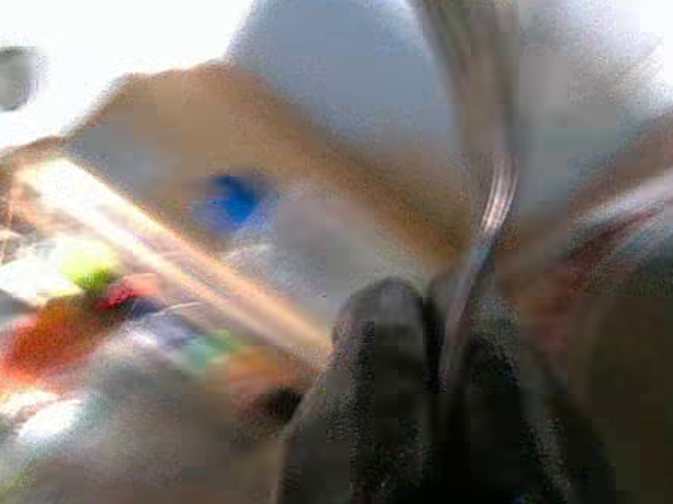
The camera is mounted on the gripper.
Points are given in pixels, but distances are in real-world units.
From pixel (225, 325) to pixel (65, 273) it is 0.113 m.
From pixel (55, 376) to pixel (138, 204) it is 0.126 m.
From pixel (473, 454) to pixel (423, 365) it is 0.012 m.
The image puts pixel (65, 273) at a depth of 0.396 m.
From the lens, pixel (364, 328) is about 0.075 m away.
The distance between the camera and pixel (423, 365) comes out to 0.068 m.
Along the camera's viewing axis, pixel (473, 454) is 0.059 m out.
Relative to the camera, pixel (55, 376) sits at a depth of 0.381 m.
